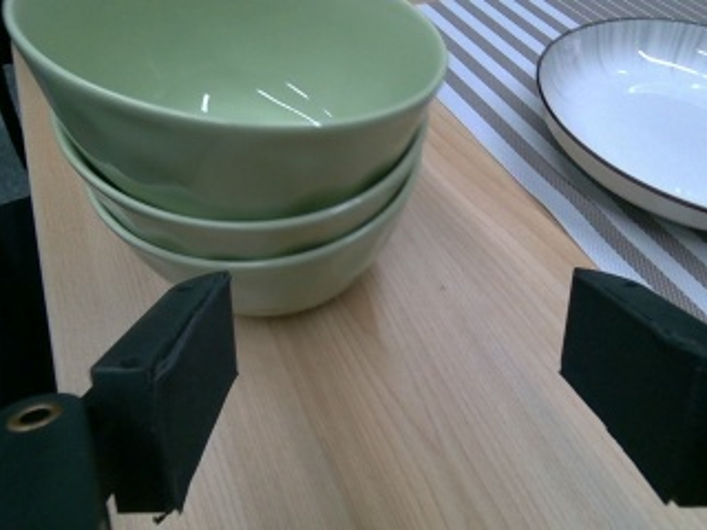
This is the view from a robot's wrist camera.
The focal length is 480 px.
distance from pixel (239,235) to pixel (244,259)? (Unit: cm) 1.2 cm
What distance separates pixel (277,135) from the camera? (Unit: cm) 10.8 cm
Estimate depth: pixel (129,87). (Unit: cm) 18.5 cm
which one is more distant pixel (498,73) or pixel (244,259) pixel (498,73)
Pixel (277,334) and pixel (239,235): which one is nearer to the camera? pixel (239,235)
